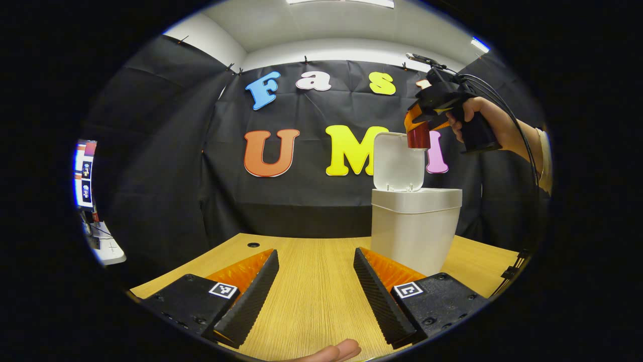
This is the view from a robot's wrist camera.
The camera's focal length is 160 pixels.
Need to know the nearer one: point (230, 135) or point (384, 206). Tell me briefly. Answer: point (384, 206)
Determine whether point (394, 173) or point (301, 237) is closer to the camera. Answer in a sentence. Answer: The nearer one is point (394, 173).
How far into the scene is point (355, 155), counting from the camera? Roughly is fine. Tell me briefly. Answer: 75 cm or so.
